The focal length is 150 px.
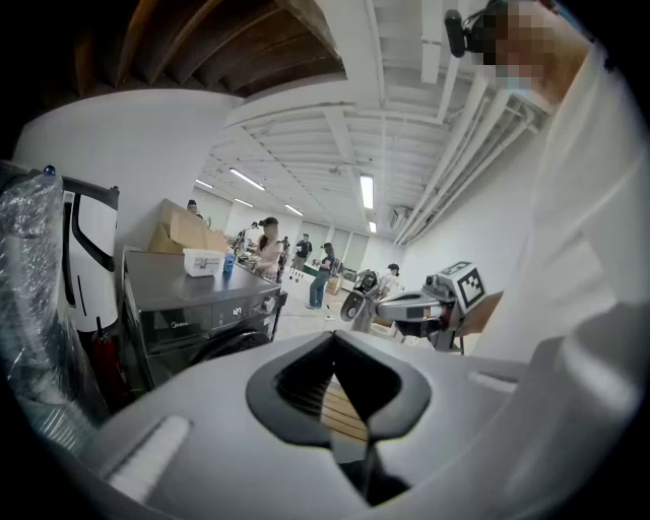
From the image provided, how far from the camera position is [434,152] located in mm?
1379

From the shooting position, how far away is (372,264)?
4503 millimetres

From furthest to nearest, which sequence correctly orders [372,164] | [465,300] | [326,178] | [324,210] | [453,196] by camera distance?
[324,210], [326,178], [372,164], [453,196], [465,300]

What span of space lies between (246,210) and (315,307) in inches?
153.63

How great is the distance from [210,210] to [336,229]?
4.374 meters

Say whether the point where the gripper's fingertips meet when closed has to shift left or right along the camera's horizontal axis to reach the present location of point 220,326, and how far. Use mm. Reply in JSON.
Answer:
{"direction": "left", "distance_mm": 357}

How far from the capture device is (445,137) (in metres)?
1.105

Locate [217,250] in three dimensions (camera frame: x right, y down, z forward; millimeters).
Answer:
(-910, -57, 1089)

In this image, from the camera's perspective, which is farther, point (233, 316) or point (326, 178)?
point (326, 178)

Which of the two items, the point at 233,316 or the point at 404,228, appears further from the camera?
the point at 404,228

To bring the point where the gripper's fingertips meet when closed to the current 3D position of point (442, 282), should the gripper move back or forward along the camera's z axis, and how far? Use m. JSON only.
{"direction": "forward", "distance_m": 0.114}

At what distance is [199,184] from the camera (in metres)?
3.944

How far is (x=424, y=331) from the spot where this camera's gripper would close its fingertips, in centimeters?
19.9

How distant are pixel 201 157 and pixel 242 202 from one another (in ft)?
12.911

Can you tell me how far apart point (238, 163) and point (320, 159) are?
2327mm

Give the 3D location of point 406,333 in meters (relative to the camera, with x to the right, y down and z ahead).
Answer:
(0.139, 0.137, 0.238)

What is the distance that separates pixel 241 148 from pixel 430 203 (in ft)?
12.124

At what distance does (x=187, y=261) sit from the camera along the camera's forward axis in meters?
0.446

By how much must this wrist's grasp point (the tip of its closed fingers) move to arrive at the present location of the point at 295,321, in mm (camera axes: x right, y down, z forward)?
(-596, 1066, 2395)

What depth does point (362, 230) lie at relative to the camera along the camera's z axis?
15.379 ft

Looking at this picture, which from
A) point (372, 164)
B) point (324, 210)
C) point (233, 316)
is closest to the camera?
point (233, 316)

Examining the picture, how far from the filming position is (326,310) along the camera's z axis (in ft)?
11.374

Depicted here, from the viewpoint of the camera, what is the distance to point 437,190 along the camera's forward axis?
1.693 m

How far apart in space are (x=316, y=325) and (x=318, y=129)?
3085mm

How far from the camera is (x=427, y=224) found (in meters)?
2.813

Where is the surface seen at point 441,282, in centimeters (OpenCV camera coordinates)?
(19.4, 4.4, 22.7)

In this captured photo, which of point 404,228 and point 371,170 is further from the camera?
point 404,228
